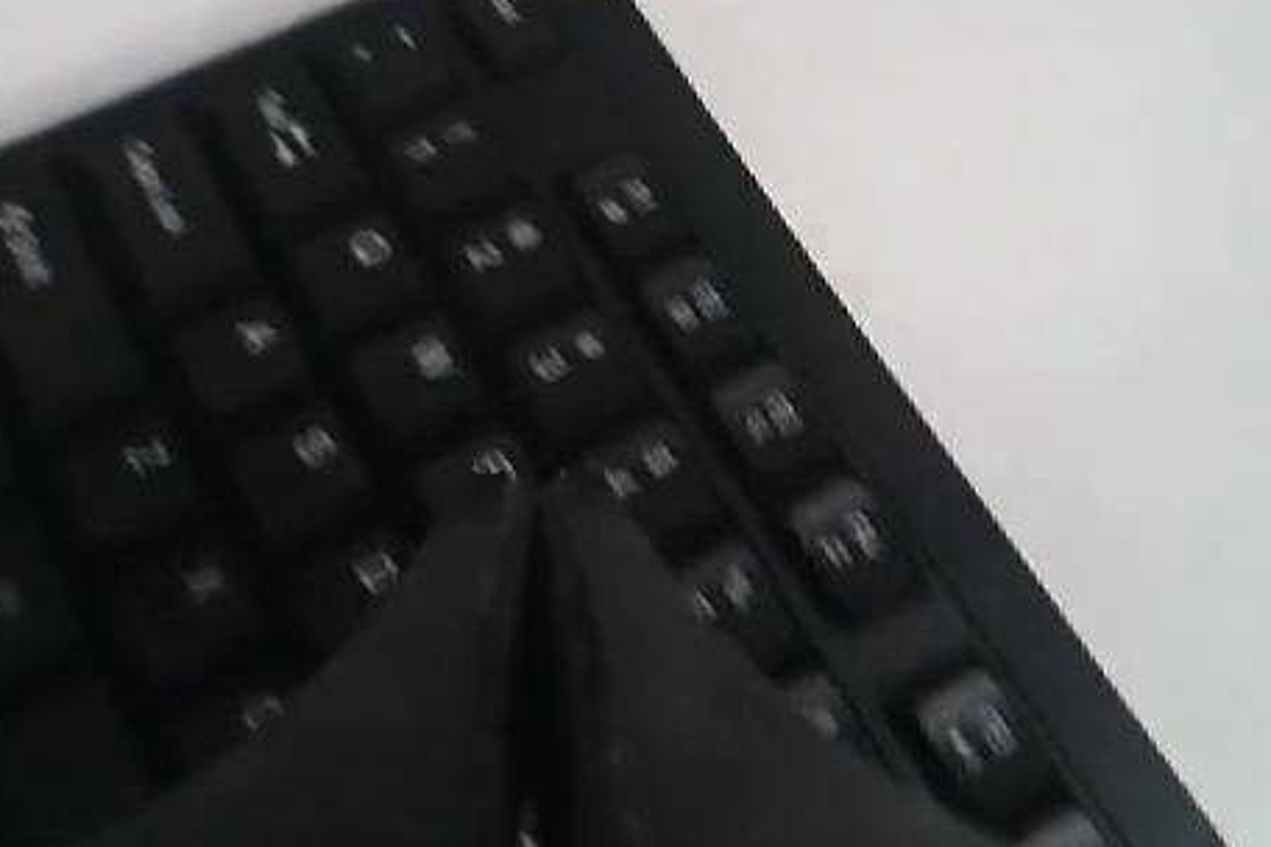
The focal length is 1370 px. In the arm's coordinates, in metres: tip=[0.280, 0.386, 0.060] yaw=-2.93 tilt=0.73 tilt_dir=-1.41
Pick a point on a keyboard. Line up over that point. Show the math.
Keyboard: pixel (98, 422)
Where the gripper would land: (489, 703)
Error right in the image ≈ -0.052 m
Error up in the image ≈ 0.033 m
Image right, in the arm's axes = (cos(yaw), sin(yaw)) = (cos(-2.93), sin(-2.93)) = (-0.978, -0.210)
Image up, in the arm's axes = (-sin(yaw), cos(yaw)) = (0.210, -0.978)
Move = error right × image right + error up × image up = -0.052 × (-0.978, -0.210) + 0.033 × (0.210, -0.978) = (0.058, -0.021) m
Target = tip + move = (0.280, 0.386) + (0.058, -0.021) = (0.338, 0.365) m
Distance to move = √(0.058² + (-0.021)²) = 0.062 m
Lined up before the move (within 0.02 m)? 0.062 ≥ 0.02, so no
